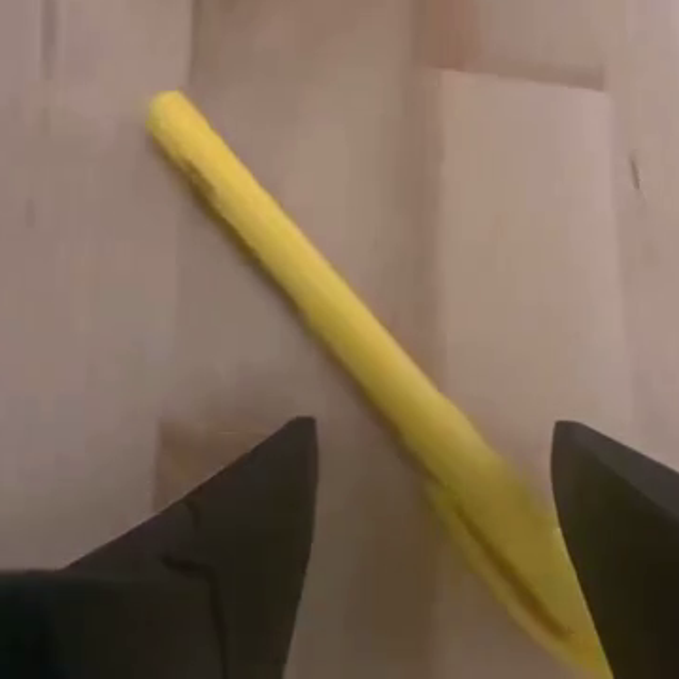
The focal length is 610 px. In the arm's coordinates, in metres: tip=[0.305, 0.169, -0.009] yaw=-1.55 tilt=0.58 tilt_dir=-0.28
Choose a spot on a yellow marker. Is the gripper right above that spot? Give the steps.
Yellow marker: at (331, 310)
Going straight down, the gripper lands at: (438, 446)
Error right in the image ≈ -0.019 m
Error up in the image ≈ 0.024 m
Image right, in the arm's axes = (cos(yaw), sin(yaw)) = (cos(-1.55), sin(-1.55)) = (0.021, -1.000)
Image up, in the arm's axes = (-sin(yaw), cos(yaw)) = (1.000, 0.021)
Move = error right × image right + error up × image up = -0.019 × (0.021, -1.000) + 0.024 × (1.000, 0.021) = (0.024, 0.020) m
New position = tip + move = (0.305, 0.169) + (0.024, 0.020) = (0.329, 0.189) m
Length of the move = √(0.024² + 0.020²) = 0.031 m
Lined up (within 0.02 m)? 0.031 ≥ 0.02, so no
